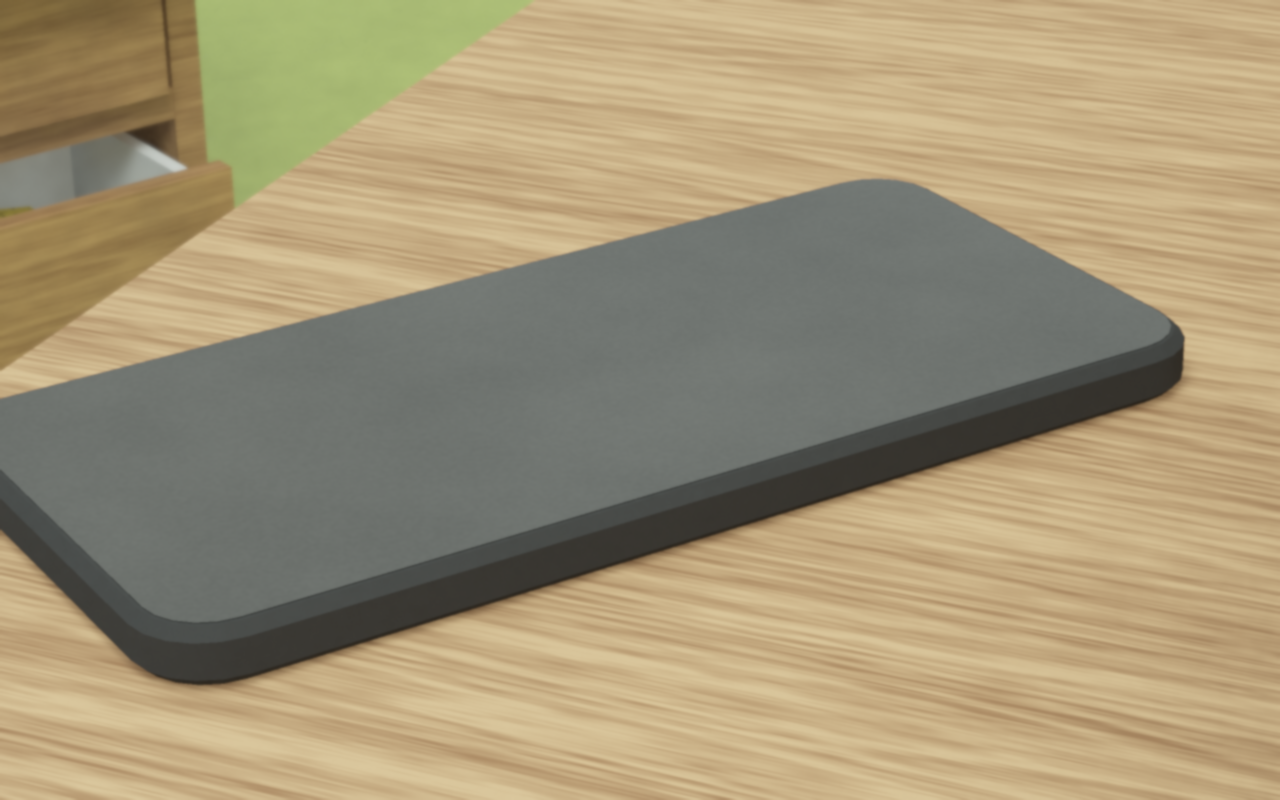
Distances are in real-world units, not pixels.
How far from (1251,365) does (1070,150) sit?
8.4 cm

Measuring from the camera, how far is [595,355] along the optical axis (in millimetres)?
471

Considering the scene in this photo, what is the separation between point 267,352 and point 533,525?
6.5cm

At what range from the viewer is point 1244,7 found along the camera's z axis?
0.620 metres

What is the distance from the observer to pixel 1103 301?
1.589 ft

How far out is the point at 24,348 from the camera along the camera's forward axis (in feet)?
5.767

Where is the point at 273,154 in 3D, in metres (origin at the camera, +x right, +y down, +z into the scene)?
(-0.248, -0.166, 2.356)

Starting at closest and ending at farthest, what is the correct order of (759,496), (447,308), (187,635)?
(187,635) → (759,496) → (447,308)

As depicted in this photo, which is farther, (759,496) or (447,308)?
(447,308)

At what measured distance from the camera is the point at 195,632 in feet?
1.330

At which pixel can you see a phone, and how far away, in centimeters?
(552,422), 45.3 centimeters

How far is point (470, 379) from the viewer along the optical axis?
46.5cm

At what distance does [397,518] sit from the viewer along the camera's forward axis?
0.429 meters

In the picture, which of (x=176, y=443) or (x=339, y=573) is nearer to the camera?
(x=339, y=573)

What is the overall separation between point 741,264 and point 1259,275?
78 millimetres

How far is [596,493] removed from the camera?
1.424 ft

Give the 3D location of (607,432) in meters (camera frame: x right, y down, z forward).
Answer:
(-0.004, 0.004, 0.450)

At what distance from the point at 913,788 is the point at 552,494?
0.232ft
